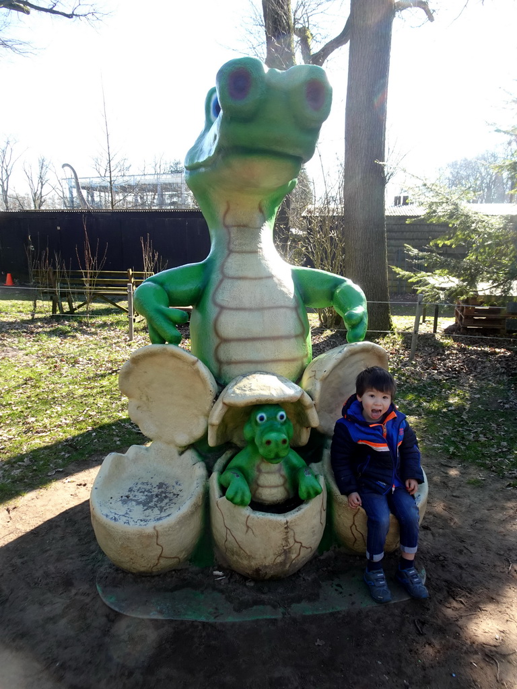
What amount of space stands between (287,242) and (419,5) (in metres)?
5.14

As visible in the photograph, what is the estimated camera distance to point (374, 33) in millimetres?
7332

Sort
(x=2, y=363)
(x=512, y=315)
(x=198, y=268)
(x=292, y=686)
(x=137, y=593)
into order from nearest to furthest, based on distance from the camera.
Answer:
(x=292, y=686) → (x=137, y=593) → (x=198, y=268) → (x=2, y=363) → (x=512, y=315)

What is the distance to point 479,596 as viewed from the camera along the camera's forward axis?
223 centimetres

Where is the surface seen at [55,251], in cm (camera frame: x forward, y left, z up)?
(1421, 634, 291)

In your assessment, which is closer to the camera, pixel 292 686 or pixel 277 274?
pixel 292 686

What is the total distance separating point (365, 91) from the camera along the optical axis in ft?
24.5

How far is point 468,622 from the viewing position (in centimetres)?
204

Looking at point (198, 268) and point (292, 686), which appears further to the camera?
point (198, 268)

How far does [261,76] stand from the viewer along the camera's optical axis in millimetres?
1902

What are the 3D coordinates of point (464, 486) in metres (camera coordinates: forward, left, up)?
(3.52, -1.59, -1.10)

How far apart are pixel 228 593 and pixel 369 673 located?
68 cm

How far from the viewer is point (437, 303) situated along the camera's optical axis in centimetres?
766

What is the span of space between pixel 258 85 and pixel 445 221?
6434mm

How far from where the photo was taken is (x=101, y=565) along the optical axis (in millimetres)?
2420

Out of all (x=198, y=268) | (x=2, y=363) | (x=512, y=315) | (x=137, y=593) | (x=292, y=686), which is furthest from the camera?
(x=512, y=315)

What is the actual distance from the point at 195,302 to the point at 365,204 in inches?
241

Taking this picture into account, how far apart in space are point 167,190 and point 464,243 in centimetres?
1802

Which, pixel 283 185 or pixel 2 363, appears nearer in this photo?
pixel 283 185

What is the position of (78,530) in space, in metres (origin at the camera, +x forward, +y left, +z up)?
(2.83, 1.12, -1.16)

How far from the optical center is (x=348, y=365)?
241cm

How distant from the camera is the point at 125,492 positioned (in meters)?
2.30

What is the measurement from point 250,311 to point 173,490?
998mm
